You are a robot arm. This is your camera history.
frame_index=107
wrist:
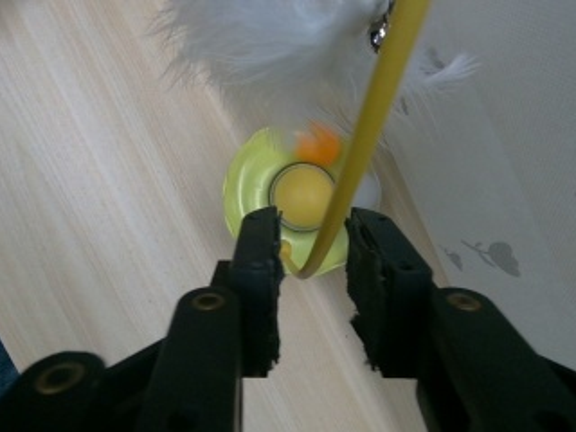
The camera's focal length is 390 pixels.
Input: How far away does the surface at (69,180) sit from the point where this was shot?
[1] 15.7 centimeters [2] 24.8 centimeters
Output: 2
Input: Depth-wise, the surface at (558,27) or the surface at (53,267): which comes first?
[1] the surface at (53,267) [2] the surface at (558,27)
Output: 2
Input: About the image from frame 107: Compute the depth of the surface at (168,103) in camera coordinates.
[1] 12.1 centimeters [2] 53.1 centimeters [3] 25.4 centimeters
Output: 3
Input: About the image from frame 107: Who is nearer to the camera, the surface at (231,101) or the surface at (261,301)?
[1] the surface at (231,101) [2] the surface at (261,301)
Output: 2
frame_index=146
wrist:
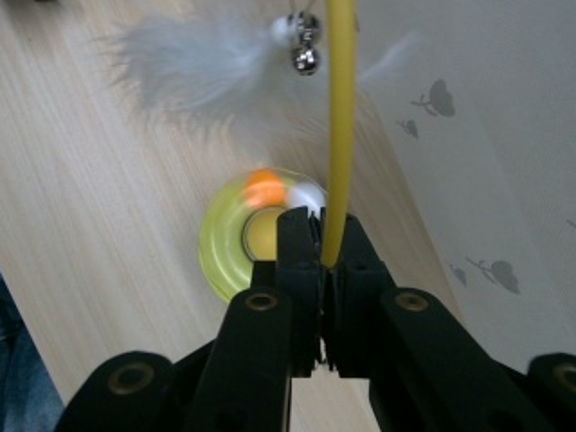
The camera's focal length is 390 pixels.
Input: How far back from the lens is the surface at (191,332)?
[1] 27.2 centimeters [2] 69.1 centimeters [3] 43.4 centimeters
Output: 1
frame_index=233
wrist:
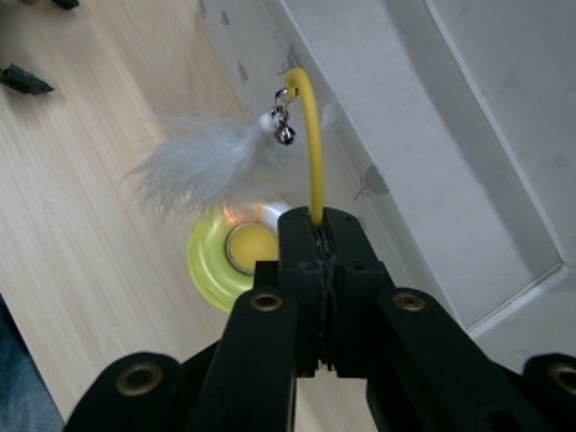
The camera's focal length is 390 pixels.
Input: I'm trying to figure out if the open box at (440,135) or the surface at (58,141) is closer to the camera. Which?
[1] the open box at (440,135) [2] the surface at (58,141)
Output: 2
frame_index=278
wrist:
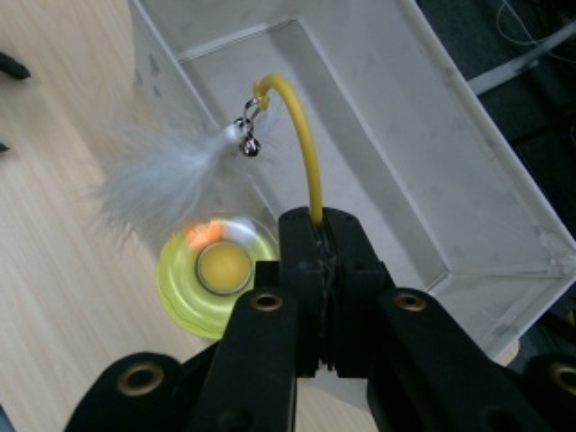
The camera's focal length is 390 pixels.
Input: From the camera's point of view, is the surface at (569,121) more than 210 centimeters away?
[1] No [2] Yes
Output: 1
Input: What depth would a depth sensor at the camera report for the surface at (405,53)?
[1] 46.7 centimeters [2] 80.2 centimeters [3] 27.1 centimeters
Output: 1
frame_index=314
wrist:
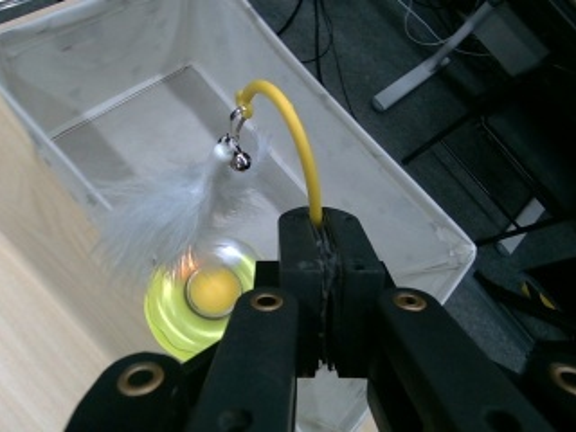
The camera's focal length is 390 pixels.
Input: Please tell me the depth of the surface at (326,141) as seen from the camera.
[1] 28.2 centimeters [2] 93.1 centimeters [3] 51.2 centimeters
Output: 3
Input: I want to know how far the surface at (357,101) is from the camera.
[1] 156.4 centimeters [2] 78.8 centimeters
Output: 1
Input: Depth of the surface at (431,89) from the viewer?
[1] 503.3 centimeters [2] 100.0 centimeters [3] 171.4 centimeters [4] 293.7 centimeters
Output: 3
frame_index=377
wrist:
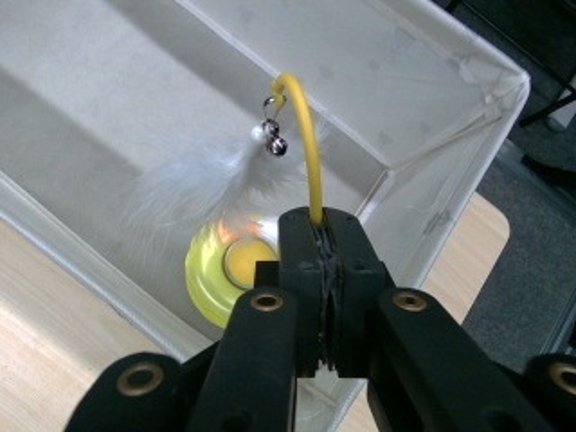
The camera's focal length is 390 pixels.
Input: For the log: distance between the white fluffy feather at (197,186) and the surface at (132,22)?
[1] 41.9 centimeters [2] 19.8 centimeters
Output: 2
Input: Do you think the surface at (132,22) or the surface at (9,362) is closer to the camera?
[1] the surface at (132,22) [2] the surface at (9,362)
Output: 2
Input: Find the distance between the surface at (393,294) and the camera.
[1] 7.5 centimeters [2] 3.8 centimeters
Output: 1
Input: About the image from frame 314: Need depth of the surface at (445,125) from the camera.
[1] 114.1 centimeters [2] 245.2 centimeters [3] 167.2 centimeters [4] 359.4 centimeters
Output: 3
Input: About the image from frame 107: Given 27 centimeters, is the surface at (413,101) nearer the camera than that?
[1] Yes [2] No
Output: 1
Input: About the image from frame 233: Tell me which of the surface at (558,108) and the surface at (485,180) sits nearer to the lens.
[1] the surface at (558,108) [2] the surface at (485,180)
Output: 1
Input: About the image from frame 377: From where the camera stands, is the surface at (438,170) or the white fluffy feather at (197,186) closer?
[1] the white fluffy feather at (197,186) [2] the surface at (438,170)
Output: 2
